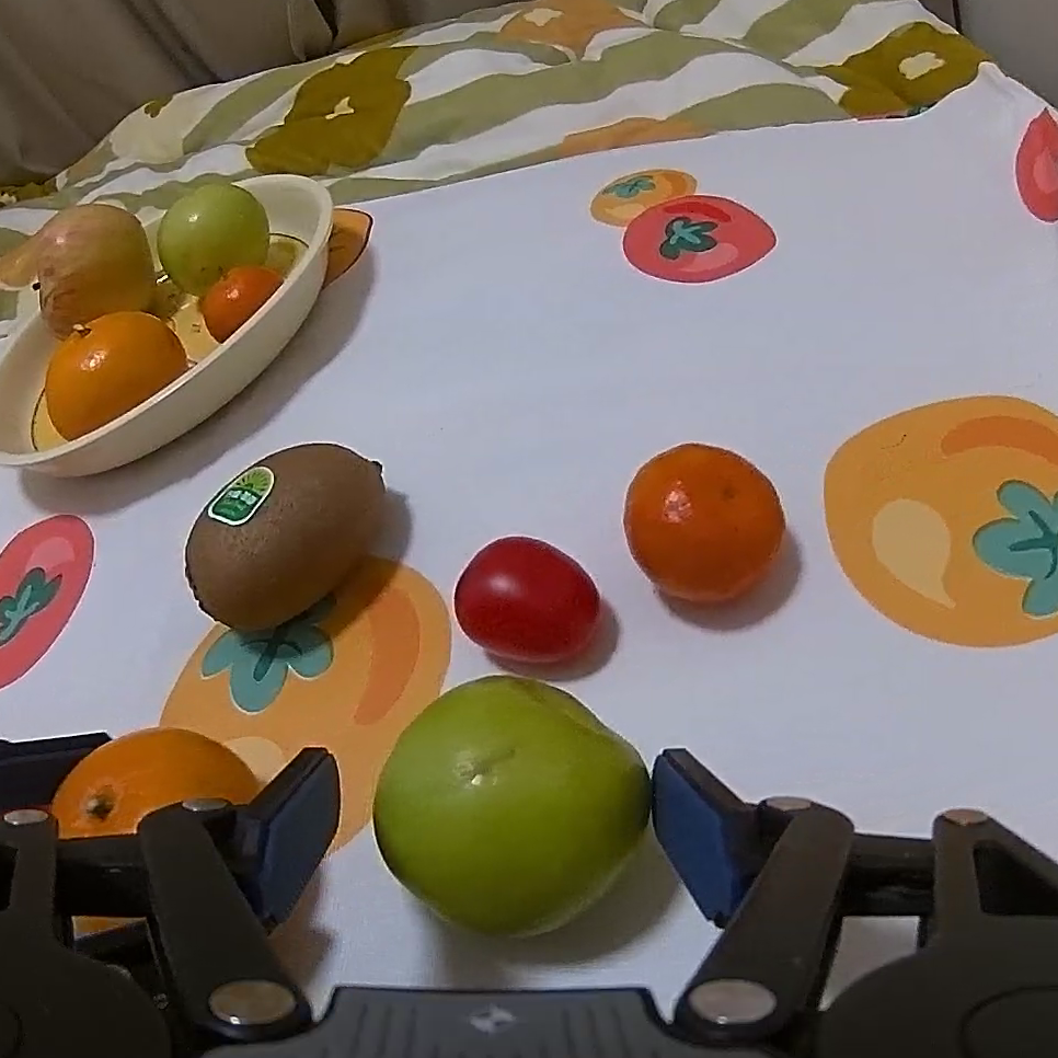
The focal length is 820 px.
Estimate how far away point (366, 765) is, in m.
0.21
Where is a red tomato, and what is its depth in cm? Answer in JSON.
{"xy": [524, 599], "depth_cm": 19.6}
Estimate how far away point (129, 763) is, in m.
0.17
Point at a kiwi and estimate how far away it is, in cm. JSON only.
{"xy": [284, 532], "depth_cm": 21.9}
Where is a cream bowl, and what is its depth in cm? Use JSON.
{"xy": [299, 283], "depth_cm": 30.0}
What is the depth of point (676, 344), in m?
0.26
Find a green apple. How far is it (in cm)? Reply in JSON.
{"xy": [508, 803], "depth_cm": 12.3}
